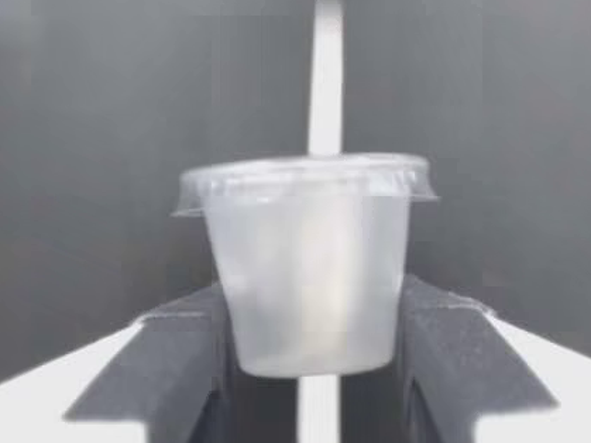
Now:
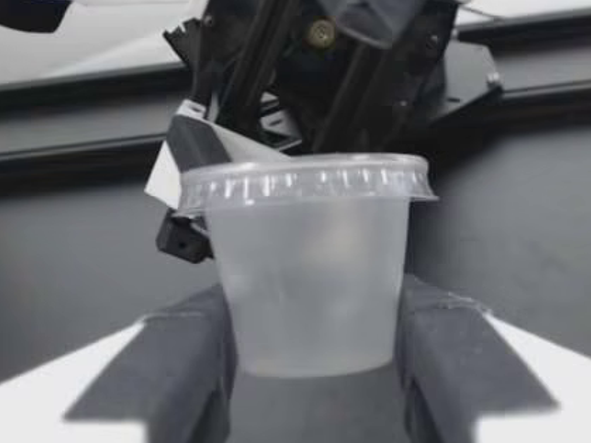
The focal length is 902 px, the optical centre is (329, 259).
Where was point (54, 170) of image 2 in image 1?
out of view
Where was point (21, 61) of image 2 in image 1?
out of view
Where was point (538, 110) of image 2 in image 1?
out of view
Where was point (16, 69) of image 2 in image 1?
out of view
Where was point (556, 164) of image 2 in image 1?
out of view
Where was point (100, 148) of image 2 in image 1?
out of view
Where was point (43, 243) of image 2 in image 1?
out of view
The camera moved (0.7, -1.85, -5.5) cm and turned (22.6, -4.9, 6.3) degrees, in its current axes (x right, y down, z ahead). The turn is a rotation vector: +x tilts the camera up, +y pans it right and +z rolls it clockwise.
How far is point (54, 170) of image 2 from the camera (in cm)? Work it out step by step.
Same point in image 1: out of view, so can't triangulate
Depth by eye ≈ 66.2 cm
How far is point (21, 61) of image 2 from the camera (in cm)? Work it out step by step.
Same point in image 1: out of view, so can't triangulate
Depth by eye ≈ 89.3 cm
